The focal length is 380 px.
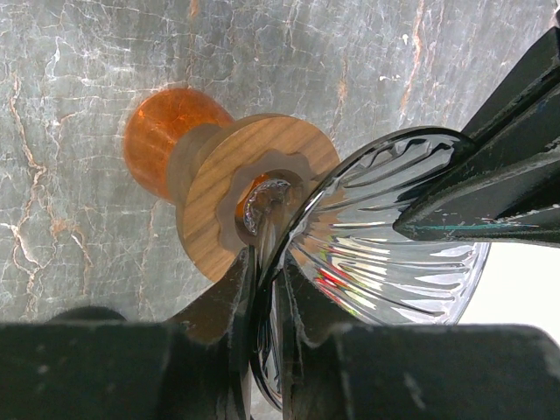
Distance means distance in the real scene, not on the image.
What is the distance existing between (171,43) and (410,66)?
27.5 centimetres

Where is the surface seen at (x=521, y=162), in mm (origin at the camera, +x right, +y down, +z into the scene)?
(66, -13, 106)

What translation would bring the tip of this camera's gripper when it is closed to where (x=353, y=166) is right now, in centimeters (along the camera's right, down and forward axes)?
(3.1, -3.2, -1.9)

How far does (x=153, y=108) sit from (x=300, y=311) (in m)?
0.241

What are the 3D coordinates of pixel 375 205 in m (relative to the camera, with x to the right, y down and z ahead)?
(0.040, -0.002, 0.159)

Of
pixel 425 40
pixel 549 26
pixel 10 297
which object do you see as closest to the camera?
pixel 10 297

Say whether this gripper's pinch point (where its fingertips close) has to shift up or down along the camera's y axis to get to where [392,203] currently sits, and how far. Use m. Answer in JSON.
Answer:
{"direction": "up", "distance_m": 0.020}

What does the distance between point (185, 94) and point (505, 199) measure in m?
0.237

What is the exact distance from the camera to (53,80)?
24.4 centimetres

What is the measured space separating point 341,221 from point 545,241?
73mm

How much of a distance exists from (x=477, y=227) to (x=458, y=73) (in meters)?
0.409

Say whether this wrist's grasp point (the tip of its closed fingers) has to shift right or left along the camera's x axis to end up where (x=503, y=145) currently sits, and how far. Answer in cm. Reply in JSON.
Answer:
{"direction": "right", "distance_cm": 7.3}

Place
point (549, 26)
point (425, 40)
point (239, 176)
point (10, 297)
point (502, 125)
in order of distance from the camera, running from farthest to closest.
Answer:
point (549, 26), point (425, 40), point (10, 297), point (239, 176), point (502, 125)

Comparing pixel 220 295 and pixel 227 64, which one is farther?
pixel 227 64

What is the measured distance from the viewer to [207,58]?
296 mm

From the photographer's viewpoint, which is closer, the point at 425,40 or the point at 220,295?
the point at 220,295

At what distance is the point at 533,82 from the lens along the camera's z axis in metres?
0.116

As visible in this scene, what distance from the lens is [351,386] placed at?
31 millimetres

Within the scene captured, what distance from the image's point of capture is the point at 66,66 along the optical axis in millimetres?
245

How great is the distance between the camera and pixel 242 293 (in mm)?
96

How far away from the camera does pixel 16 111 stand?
0.239 meters

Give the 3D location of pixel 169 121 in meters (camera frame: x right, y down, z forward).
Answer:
(-0.080, -0.064, 0.270)

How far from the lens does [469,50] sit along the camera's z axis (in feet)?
1.549

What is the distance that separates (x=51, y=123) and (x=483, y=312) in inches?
24.89

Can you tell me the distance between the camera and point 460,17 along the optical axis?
441mm

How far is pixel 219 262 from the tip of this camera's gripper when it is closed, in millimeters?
53
